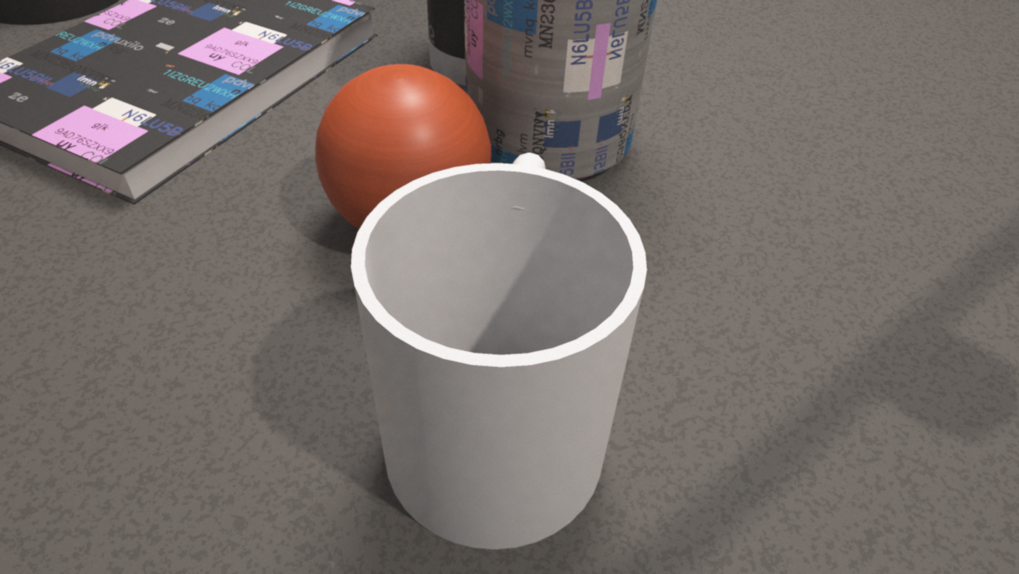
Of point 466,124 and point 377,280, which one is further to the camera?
point 466,124

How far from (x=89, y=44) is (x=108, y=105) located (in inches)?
2.46

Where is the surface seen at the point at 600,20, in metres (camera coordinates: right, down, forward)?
(0.033, -0.098, 0.268)

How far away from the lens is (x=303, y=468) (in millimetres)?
222

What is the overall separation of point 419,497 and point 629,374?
8.9 cm

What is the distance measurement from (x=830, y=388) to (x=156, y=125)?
0.962 ft

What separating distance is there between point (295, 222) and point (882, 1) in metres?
0.401

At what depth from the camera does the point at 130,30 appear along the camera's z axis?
0.377 m

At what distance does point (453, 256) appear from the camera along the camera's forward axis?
0.211 metres

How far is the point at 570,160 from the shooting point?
311 millimetres

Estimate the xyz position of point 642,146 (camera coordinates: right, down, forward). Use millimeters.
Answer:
(63, -67, 347)

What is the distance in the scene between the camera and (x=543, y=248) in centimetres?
20.9

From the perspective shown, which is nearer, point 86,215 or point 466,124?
point 466,124

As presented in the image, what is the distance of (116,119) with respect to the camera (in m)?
0.321

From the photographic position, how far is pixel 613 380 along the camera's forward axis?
0.173 meters

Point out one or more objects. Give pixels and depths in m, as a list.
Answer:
- ball (394,135): 0.247 m

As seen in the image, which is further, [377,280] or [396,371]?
[377,280]

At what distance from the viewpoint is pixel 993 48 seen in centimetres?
42.8
